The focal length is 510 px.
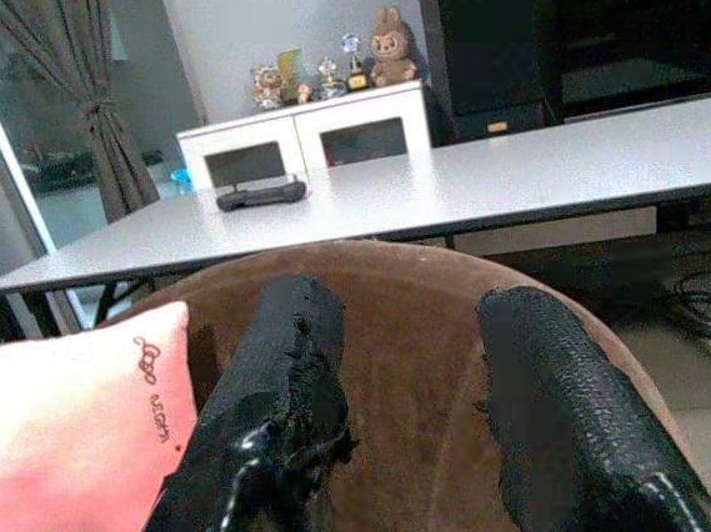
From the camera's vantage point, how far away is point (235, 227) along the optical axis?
0.974 metres

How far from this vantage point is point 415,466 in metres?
0.541

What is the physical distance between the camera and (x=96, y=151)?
1.756 metres

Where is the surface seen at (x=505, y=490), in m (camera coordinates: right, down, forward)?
(0.024, 0.036, 0.082)

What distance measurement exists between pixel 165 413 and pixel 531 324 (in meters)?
0.603

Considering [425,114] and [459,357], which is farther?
[425,114]

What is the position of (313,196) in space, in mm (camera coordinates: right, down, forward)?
(-91, -149, 1085)

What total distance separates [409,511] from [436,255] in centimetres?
29.3

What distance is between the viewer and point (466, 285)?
56.4 centimetres

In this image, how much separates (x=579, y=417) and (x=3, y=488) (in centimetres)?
64.4

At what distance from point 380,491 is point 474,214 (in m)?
0.398

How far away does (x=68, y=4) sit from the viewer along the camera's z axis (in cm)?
162.5

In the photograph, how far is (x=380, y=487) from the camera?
0.576 m

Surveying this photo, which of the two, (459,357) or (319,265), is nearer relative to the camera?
(459,357)

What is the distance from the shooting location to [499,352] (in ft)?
0.291

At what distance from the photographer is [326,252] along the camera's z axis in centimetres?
70.0

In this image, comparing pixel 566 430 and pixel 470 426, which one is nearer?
pixel 566 430

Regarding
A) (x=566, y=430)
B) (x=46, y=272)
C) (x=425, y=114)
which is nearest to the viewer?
(x=566, y=430)

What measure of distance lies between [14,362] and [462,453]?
49.8 centimetres

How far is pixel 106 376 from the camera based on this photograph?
585 millimetres

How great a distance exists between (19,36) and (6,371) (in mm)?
1548

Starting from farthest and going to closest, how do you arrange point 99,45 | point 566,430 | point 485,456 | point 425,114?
point 99,45
point 425,114
point 485,456
point 566,430

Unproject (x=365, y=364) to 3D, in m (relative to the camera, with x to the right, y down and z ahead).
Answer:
(0.012, 0.114, 0.594)
